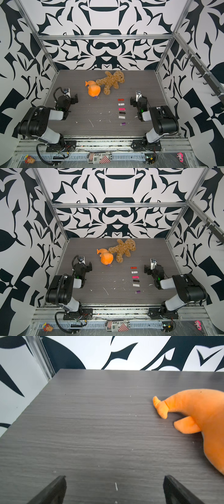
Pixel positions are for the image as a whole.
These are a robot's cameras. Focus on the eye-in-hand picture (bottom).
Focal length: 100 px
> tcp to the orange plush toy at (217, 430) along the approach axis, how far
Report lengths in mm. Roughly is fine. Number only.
67
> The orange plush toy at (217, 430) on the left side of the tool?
no
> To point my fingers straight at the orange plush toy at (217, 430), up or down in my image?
up
